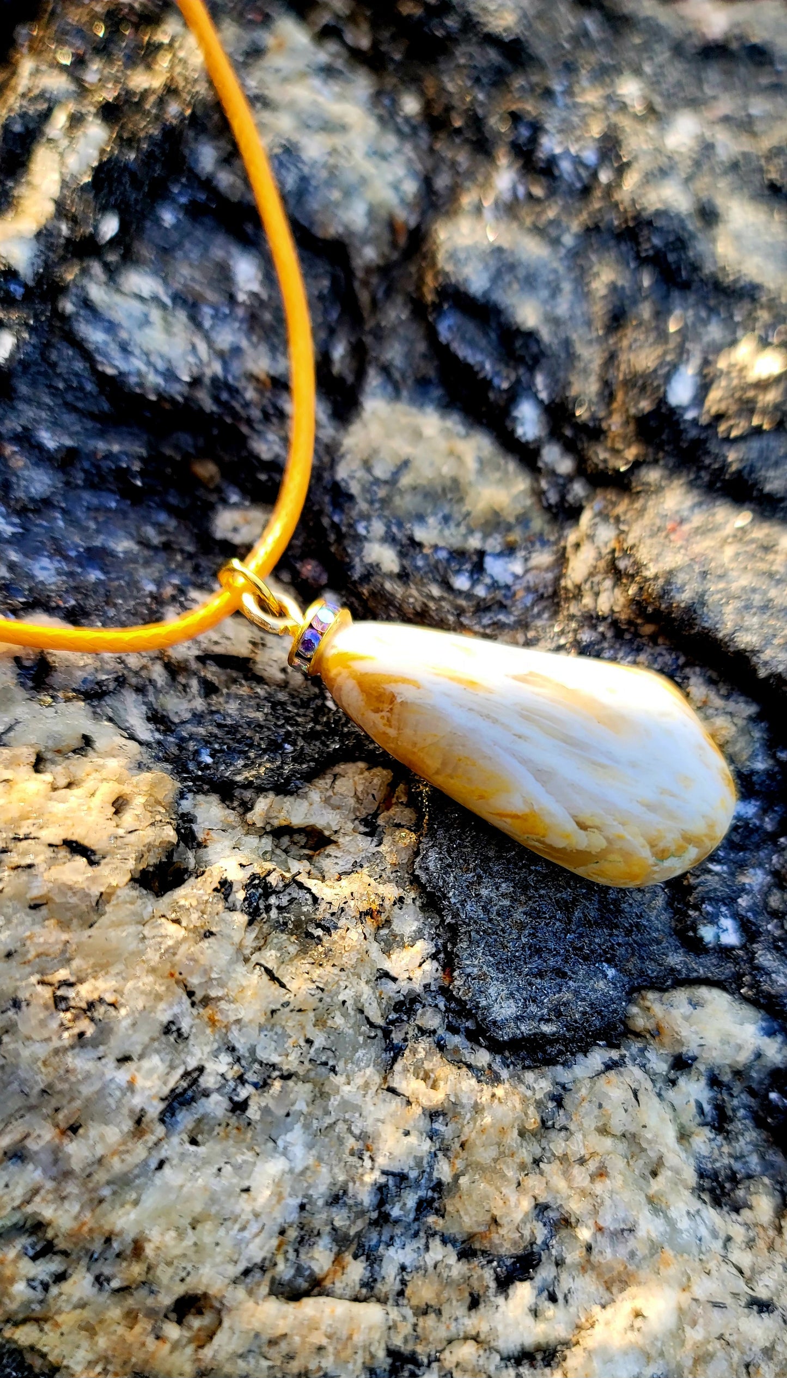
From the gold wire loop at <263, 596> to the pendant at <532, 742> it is 3 cm.
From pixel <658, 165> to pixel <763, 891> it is 7 cm.
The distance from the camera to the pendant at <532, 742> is 8 cm.
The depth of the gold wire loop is 8 cm.
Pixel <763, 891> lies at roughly 8 cm from the camera.
